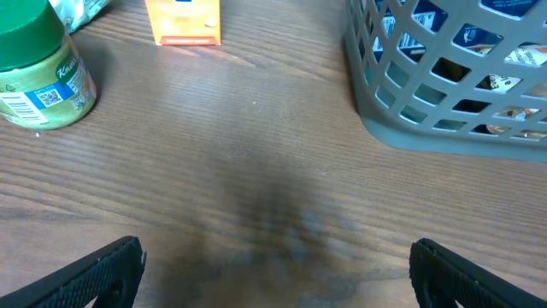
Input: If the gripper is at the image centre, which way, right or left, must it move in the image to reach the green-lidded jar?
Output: left
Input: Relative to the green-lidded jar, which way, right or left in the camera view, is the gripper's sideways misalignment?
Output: right
